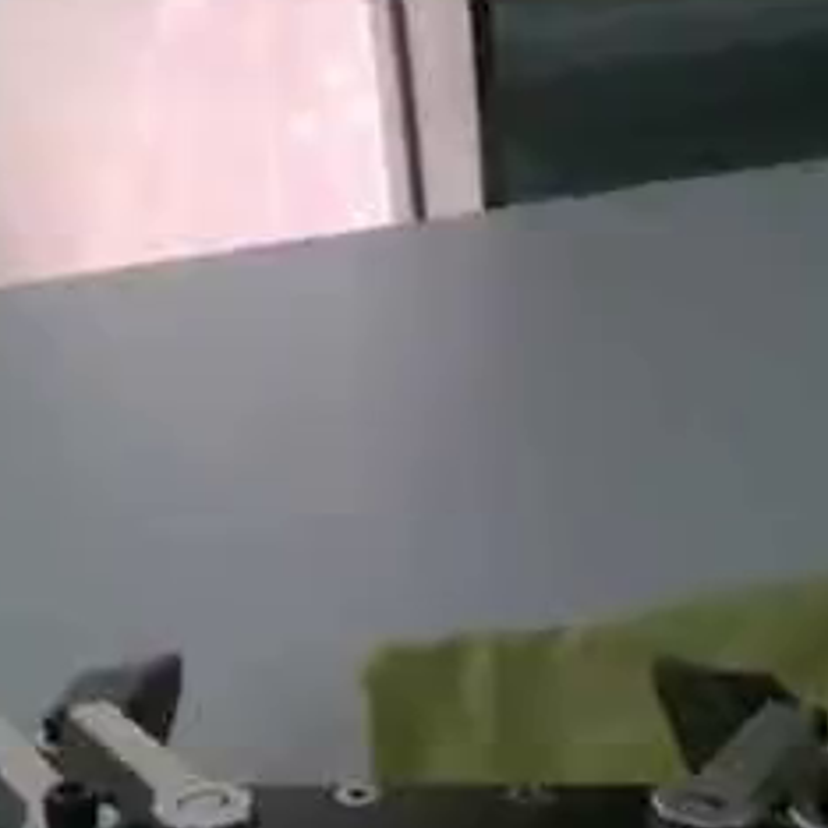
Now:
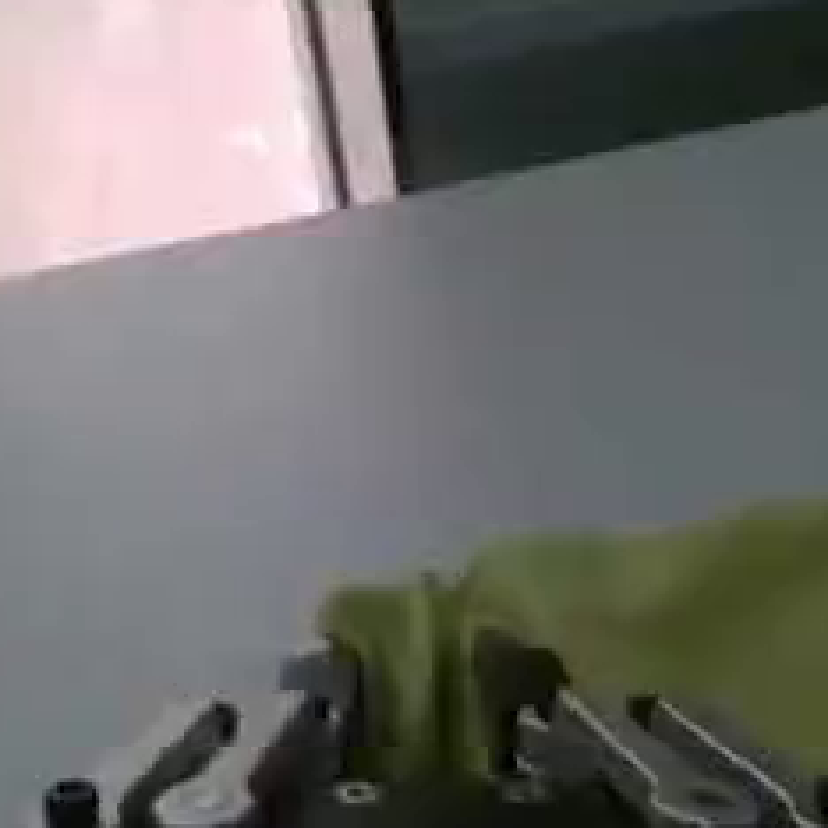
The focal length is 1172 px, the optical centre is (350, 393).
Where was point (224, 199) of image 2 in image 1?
[296, 192]
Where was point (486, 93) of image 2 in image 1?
[562, 102]
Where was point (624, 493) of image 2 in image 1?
[740, 493]
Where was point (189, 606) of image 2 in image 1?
[348, 571]
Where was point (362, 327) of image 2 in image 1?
[488, 329]
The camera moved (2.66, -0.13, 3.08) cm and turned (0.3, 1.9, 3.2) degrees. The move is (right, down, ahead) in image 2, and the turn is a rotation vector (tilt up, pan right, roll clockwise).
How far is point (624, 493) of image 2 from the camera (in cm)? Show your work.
Match in image 1: (740, 493)
Lens distortion: small
Without the rotation = (740, 493) rotated by (-0.3, -1.9, -3.2) degrees = (703, 477)
Disparity in x = 703 - 624 = 79 px
Pixels from centre = 703 - 350 = 353 px
Depth = (focal length * move right - pixels from centre * move ahead) / disparity = (1172 * 2.66 - 353 * 3.08) / 79 = (3117.52 - 1087.24) / 79 = 2030.28 / 79 = 25.7 cm
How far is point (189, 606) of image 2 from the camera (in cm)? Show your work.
Match in image 1: (348, 571)
Lens distortion: small
Without the rotation = (348, 571) rotated by (-0.3, -1.9, -3.2) degrees = (319, 578)
Disparity in x = 319 - 189 = 130 px
Pixels from centre = 319 - 350 = -31 px
Depth = (focal length * move right - pixels from centre * move ahead) / disparity = (1172 * 2.66 - (-31) * 3.08) / 130 = (3117.52 - (-95.48)) / 130 = 3213 / 130 = 24.7 cm
